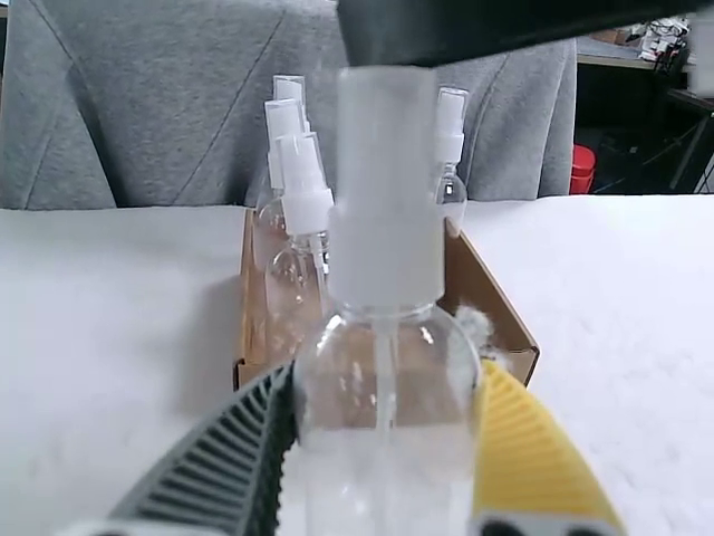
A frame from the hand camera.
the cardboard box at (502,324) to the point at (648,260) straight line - 275 millimeters
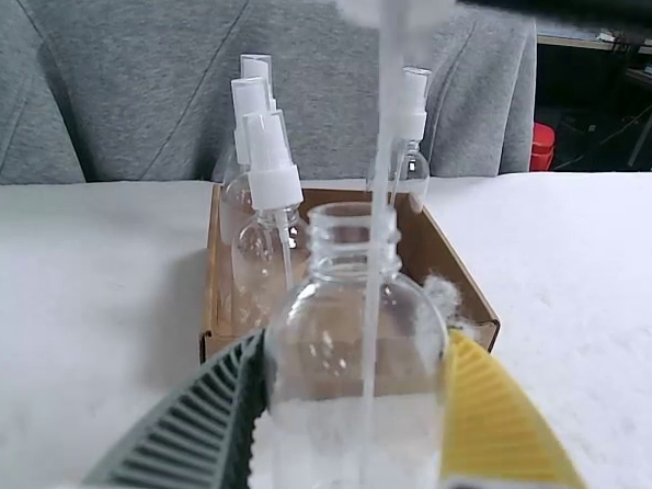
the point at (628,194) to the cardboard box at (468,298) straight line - 414 millimeters
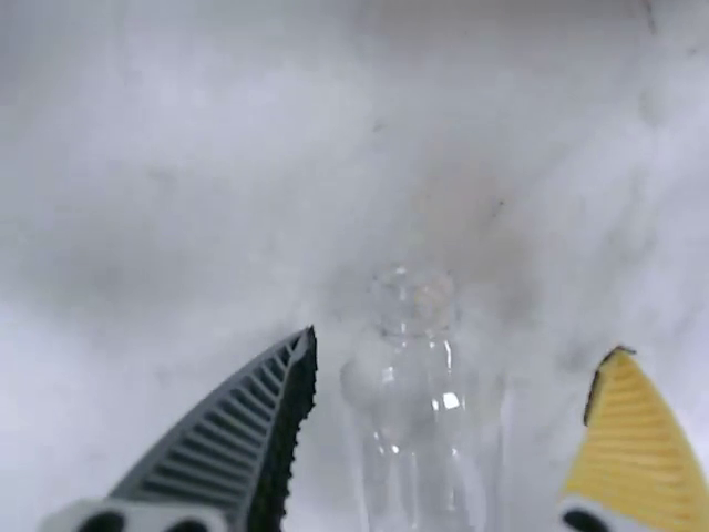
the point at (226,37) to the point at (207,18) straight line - 5 millimeters
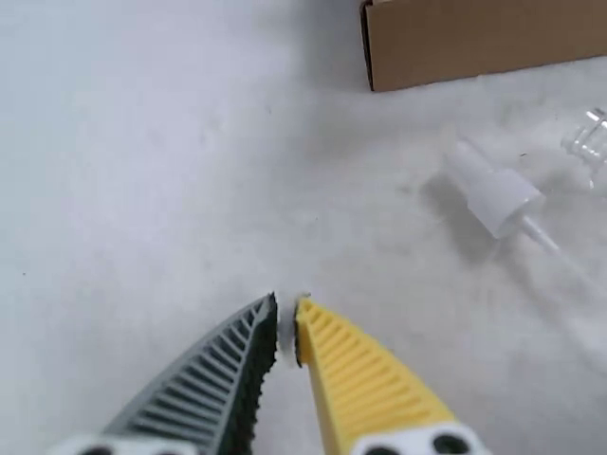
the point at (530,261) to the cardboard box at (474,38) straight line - 113 millimeters
